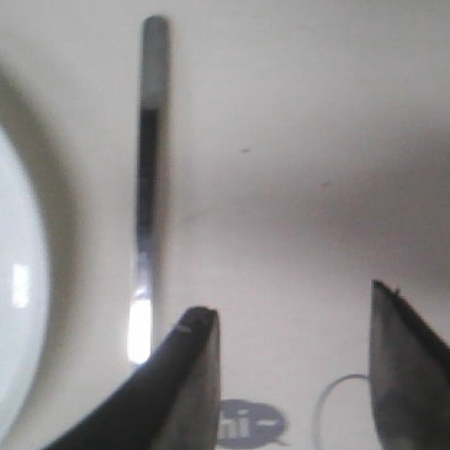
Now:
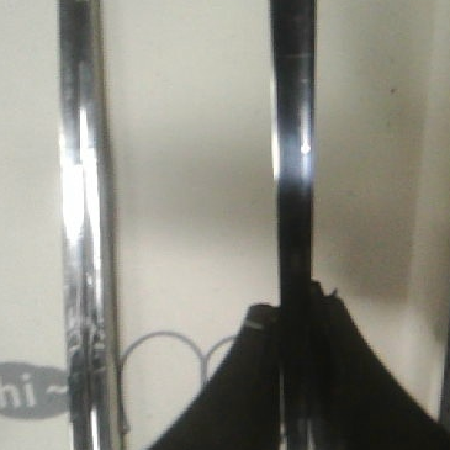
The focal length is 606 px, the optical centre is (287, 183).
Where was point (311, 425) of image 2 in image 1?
on the gripper
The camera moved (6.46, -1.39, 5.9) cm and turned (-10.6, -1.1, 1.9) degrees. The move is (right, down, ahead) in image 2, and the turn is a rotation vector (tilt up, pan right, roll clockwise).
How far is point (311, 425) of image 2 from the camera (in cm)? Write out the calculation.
In image 1: it moves with the camera, so can't triangulate
Estimated depth ≈ 11.1 cm
